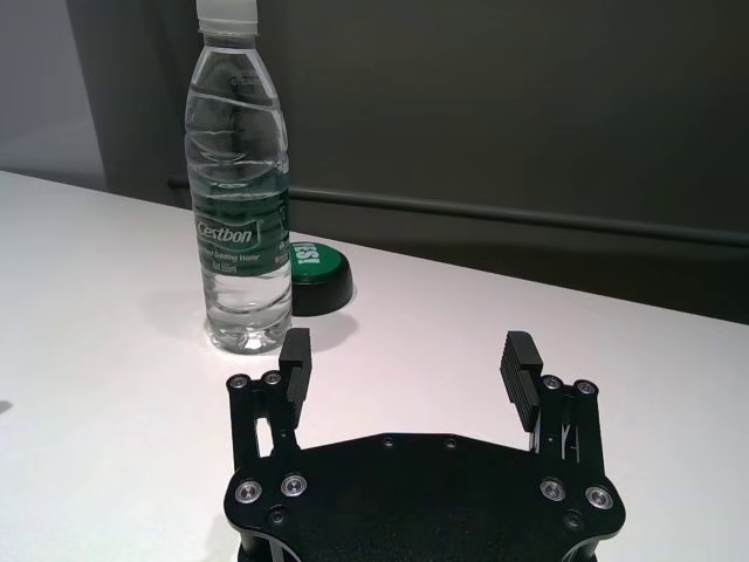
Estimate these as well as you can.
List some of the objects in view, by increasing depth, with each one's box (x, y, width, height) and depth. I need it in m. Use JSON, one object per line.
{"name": "clear plastic water bottle", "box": [185, 0, 106, 354], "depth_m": 0.251}
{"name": "green and black button", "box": [290, 242, 63, 74], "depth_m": 0.375}

